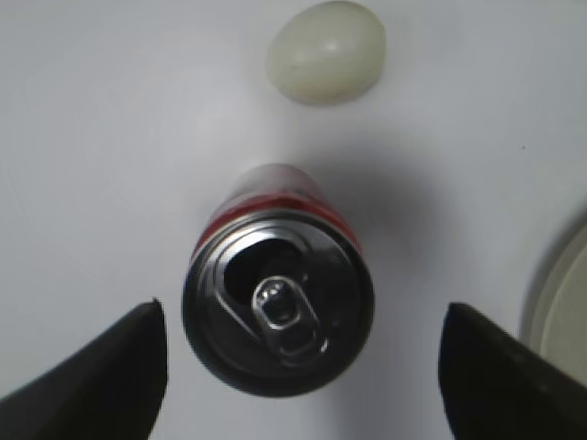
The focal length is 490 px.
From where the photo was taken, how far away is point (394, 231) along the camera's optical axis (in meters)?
0.221

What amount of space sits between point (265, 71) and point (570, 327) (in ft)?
0.583

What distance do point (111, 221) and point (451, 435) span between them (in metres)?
0.186

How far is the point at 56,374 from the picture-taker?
0.281 ft

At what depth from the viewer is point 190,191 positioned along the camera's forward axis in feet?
0.714

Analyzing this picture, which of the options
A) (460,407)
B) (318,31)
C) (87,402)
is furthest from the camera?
(318,31)

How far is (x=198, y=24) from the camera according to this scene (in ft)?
0.685

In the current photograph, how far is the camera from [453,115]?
0.700 ft

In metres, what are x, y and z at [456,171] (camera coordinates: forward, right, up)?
(0.217, 0.072, 0.021)

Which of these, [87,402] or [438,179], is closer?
[87,402]

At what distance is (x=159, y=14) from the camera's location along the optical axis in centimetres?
20.7

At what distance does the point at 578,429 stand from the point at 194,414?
19.2 centimetres

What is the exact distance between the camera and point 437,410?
0.234 m

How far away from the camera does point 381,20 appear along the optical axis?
206 millimetres

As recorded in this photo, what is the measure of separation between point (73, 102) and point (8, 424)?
17.2 centimetres

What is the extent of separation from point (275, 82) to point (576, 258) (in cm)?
15.2

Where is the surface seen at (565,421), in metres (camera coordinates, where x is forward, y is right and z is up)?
(0.072, 0.039, -0.029)

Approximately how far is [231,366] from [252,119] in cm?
13.1

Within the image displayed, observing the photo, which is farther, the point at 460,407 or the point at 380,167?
the point at 380,167

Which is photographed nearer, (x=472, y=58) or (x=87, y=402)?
(x=87, y=402)

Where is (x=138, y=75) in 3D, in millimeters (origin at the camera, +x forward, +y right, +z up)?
(211, -66, 62)

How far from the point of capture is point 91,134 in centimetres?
21.5

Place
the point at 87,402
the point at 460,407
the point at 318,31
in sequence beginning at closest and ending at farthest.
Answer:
1. the point at 87,402
2. the point at 460,407
3. the point at 318,31
